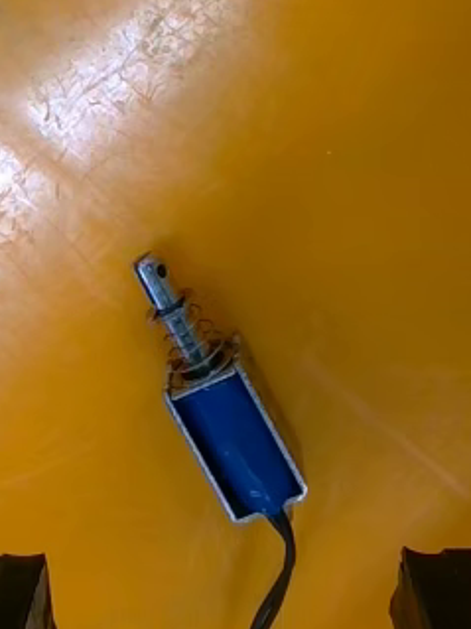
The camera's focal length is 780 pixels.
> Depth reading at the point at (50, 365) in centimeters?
Roughly 14.9 cm
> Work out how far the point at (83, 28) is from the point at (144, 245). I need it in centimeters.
Roughly 3.9 cm
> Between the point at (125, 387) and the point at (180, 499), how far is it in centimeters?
Roughly 2.7 cm
